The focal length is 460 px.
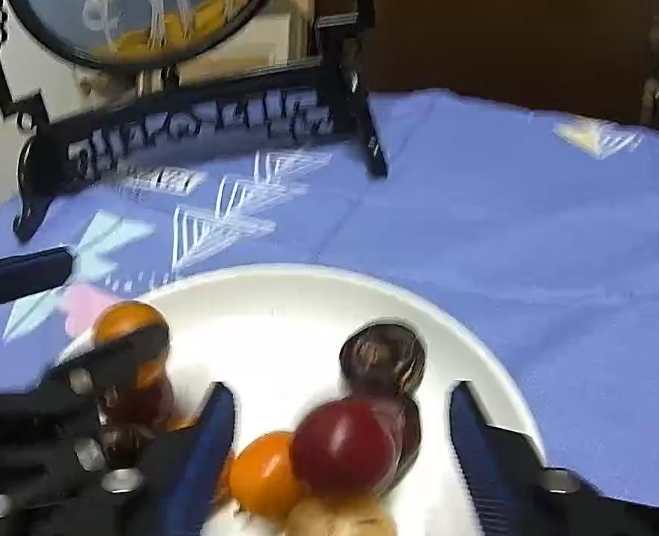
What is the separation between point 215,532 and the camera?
176 mm

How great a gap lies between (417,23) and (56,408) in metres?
1.121

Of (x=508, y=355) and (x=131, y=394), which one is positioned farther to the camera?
(x=508, y=355)

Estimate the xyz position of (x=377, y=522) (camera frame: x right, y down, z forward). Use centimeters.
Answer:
(1.7, 9.1, 14.7)

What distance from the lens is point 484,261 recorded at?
298 mm

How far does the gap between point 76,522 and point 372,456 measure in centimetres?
10.0

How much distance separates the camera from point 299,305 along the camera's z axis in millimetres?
257

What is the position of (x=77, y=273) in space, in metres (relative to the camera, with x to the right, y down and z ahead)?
(-0.210, 0.004, 0.344)

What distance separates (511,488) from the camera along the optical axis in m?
0.075

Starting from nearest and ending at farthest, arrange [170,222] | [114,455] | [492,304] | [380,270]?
[114,455] < [492,304] < [380,270] < [170,222]

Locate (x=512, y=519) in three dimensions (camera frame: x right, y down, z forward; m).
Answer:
(0.032, 0.045, 0.069)

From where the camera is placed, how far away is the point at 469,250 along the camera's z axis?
31.0 centimetres

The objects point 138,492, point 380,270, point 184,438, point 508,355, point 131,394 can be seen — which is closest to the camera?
point 138,492

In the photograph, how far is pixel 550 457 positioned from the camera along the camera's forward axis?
0.183 metres

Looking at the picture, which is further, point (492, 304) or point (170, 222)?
point (170, 222)

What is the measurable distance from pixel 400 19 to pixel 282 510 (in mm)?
1108

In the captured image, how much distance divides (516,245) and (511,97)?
2.711ft

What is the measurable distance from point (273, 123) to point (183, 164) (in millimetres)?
111

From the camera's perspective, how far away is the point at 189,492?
81mm

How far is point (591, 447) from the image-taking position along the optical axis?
18.3 cm

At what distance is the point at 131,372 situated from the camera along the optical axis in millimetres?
139

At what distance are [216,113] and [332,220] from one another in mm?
183

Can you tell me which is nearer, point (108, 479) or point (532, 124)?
point (108, 479)
